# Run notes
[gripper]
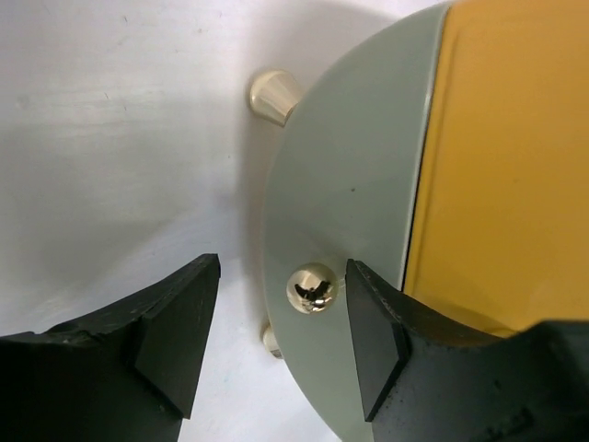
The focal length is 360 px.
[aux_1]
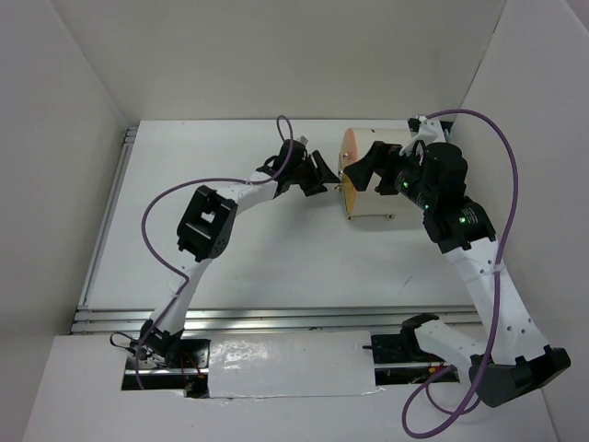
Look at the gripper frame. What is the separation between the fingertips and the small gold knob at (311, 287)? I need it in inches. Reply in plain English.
roughly 0.6 inches
